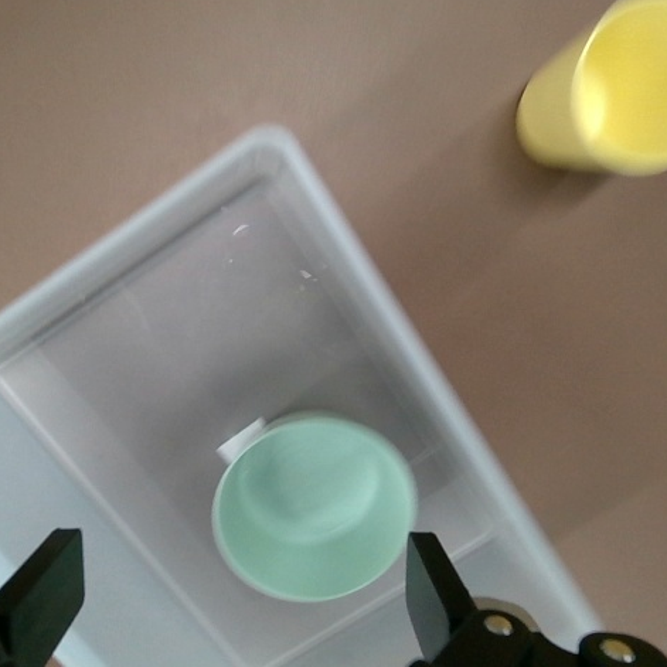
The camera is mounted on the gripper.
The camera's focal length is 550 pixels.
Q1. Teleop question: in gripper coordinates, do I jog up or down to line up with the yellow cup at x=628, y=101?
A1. up

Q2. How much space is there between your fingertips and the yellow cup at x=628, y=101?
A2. 314 mm

